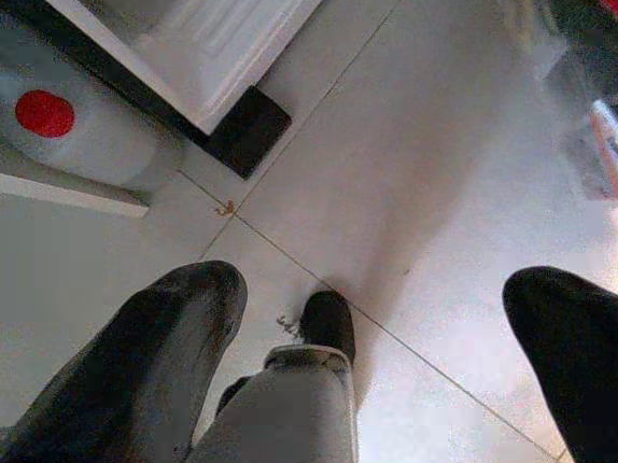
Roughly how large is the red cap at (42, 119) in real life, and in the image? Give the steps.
True size ≈ 4.0 cm
Edge pixels: (36, 133), (53, 94)
Size in the image = √((53 - 36)² + (133 - 94)²) = 43 px
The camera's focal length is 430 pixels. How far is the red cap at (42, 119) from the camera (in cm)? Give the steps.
Distance = focal length × true size / size in the image = 430 × 4.0 / 43 = 40.0 cm
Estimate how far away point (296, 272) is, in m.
0.622
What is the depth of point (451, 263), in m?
0.614
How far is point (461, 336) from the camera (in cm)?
61.1
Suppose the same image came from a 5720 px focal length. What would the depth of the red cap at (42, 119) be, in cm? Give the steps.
Distance = focal length × true size / size in the image = 5720 × 4.0 / 43 = 532.1 cm
